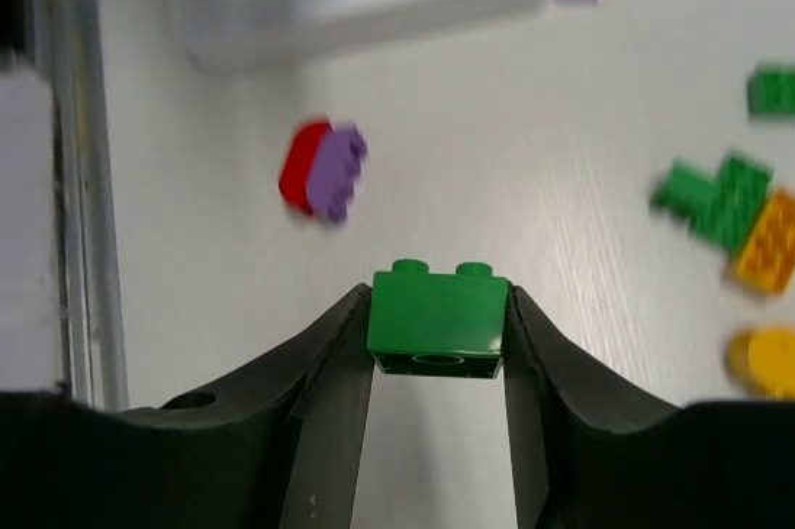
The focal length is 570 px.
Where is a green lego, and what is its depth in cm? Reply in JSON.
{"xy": [437, 322], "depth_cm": 13.1}
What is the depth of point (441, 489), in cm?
34.8
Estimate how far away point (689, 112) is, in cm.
39.8
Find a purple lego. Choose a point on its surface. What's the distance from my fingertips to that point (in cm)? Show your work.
Where the fingertips would meet: at (440, 299), depth ≈ 14.9 cm
Purple lego: at (343, 148), depth ≈ 37.0 cm
Ahead = object depth - fingertip depth = 37.0 - 14.9 = 22.1 cm
Right of the fingertips ≈ -7.3 cm
Down from the fingertips ≈ -7.4 cm
Distance = √(ahead² + right² + down²) = √(22.1² + (-7.3)² + (-7.4)²) = 24.4 cm
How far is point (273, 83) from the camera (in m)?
0.417
